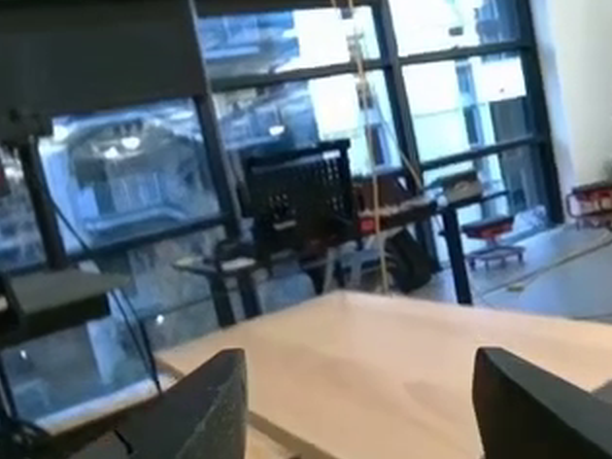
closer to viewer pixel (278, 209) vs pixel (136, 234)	pixel (278, 209)
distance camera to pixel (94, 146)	3.23 m
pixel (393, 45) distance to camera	4.06 m
